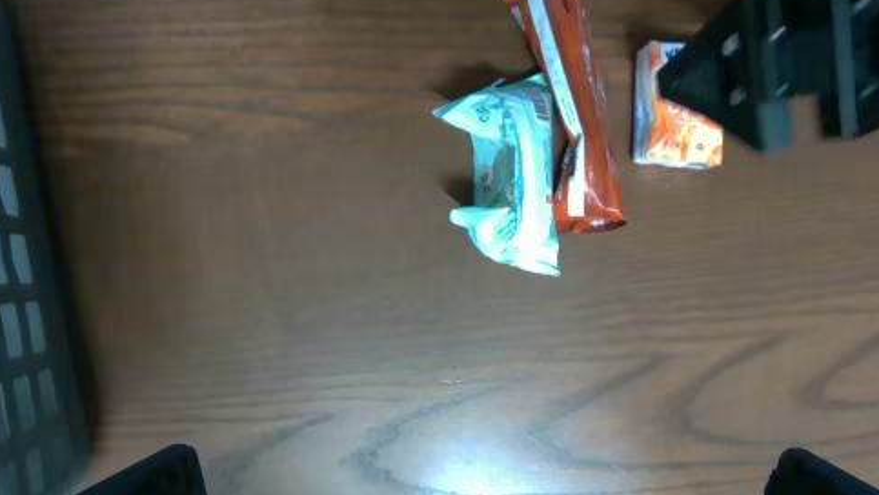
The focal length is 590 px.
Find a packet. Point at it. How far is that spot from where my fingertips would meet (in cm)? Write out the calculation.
Where the fingertips would meet: at (475, 482), depth ≈ 9.5 cm
Packet: at (503, 115), depth ≈ 33.7 cm
Forward = object depth - fingertip depth = 33.7 - 9.5 = 24.2 cm
Right of the fingertips ≈ 1.3 cm
Down from the fingertips ≈ -12.3 cm
Total distance = √(forward² + right² + down²) = √(24.2² + 1.3² + (-12.3)²) = 27.2 cm
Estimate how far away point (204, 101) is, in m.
0.37
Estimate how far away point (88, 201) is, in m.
0.36
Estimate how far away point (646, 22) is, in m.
0.39
